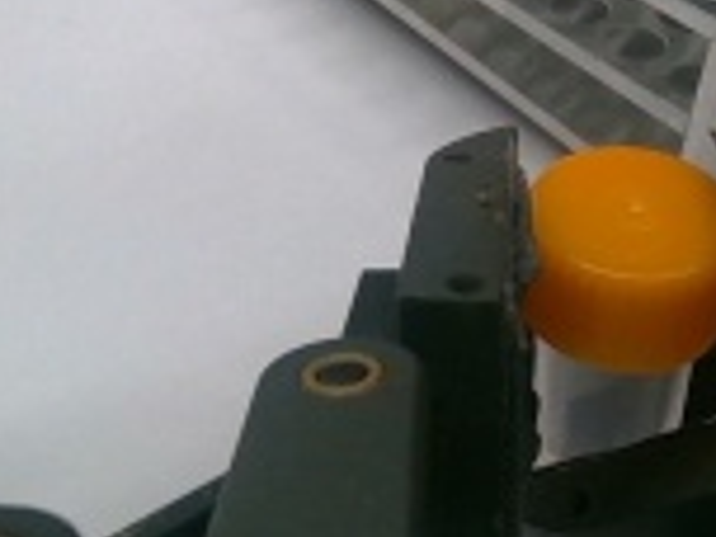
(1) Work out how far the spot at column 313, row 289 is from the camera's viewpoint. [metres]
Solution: Depth: 0.276 m.
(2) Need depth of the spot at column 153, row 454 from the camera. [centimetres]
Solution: Roughly 24.1 cm from the viewpoint.
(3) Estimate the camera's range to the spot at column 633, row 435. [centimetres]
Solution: I'd say 10.6 cm.
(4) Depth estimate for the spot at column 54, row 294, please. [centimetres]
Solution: Estimated at 27.8 cm.
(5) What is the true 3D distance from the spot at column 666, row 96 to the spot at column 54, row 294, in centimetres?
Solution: Looks like 16.8 cm.
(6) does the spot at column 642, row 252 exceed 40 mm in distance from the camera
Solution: Yep
